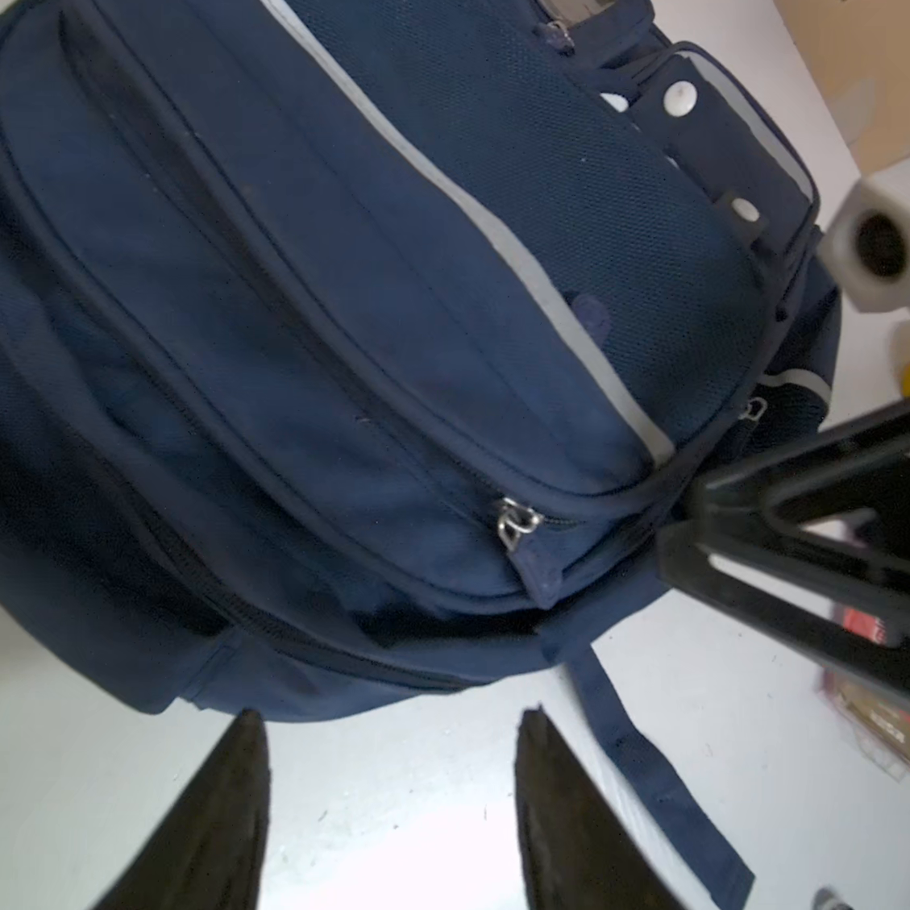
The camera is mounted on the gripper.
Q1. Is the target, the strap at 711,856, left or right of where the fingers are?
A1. Right

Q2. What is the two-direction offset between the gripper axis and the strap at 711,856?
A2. 15.1 centimeters to the right; 19.8 centimeters down

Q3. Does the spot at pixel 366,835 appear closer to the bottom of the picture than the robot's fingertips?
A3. Yes

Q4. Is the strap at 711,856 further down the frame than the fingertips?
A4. Yes

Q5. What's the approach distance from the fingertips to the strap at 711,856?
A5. 8.2 centimeters

